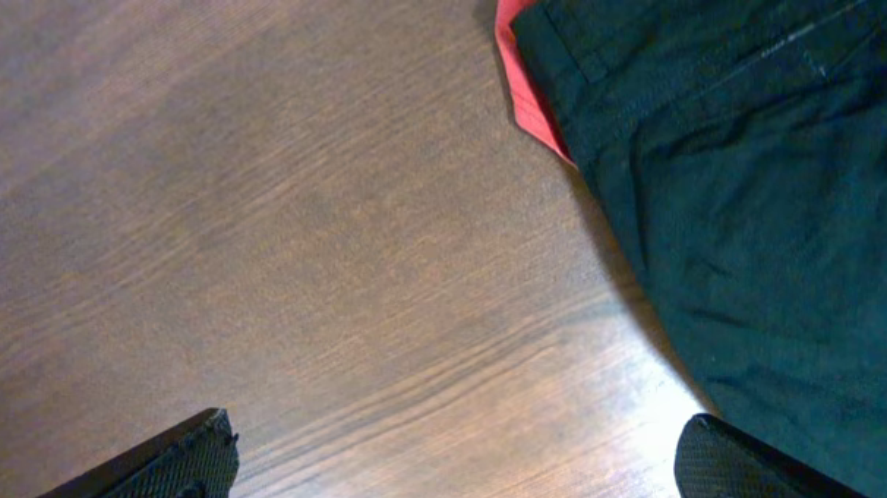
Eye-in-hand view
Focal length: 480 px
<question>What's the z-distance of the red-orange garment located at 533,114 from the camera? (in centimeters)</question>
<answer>29.4</answer>
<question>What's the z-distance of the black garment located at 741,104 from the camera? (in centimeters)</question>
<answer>25.8</answer>
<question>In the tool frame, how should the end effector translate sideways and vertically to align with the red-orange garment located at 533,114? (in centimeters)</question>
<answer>right: 4.7 and up: 3.2</answer>
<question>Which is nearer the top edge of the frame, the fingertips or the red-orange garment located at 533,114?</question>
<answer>the red-orange garment located at 533,114</answer>
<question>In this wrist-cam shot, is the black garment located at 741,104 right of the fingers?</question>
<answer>yes</answer>
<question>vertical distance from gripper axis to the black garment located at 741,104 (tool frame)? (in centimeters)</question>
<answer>up: 4.2</answer>
